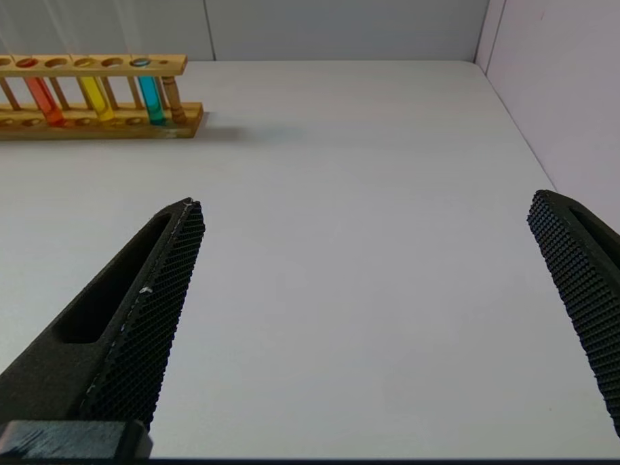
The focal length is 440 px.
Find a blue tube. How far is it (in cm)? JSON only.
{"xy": [150, 99], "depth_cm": 50.5}
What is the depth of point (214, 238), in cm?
38.5
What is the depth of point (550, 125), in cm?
49.4
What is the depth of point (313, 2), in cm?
67.4
